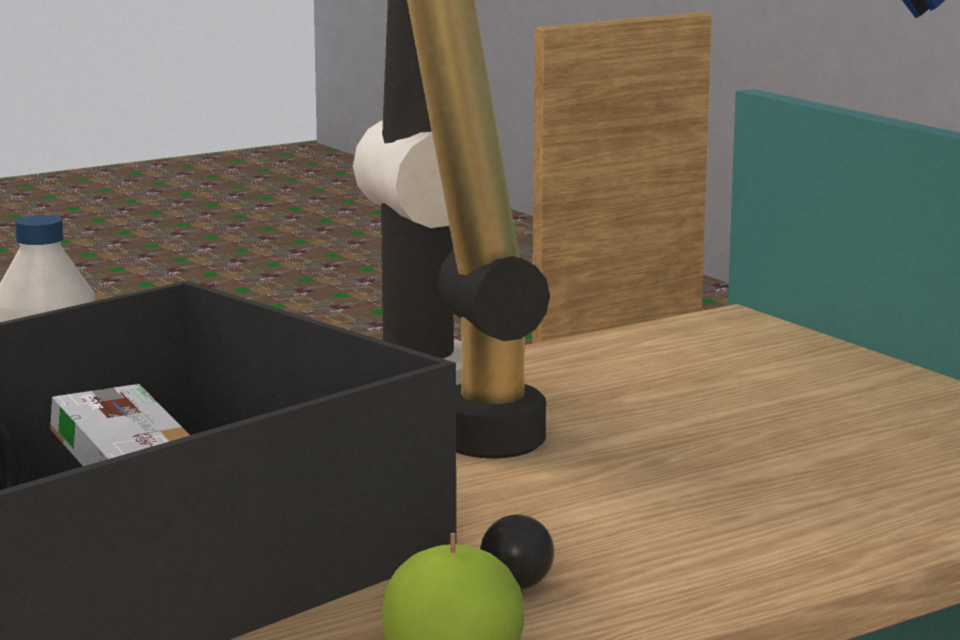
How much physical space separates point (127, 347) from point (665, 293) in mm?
2704

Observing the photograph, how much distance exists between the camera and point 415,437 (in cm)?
116.1

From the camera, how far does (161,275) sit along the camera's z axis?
4.841 metres

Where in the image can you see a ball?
(521, 547)

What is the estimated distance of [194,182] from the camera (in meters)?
5.855

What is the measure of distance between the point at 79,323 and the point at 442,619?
0.398 metres

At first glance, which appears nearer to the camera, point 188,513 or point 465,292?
point 188,513

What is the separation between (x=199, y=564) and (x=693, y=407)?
1.679 feet

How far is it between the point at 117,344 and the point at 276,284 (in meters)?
3.461

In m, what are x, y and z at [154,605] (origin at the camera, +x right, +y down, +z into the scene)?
(-0.170, 0.149, 1.048)

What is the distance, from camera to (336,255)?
16.505ft

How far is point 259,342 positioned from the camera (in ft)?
4.249

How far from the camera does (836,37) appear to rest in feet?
14.246

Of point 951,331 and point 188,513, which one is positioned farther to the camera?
point 951,331

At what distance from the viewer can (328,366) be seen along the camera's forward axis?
1249 mm

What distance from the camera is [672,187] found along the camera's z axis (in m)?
3.901

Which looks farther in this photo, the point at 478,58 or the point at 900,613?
the point at 478,58

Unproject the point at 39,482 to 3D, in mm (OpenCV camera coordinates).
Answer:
(-215, 79, 983)
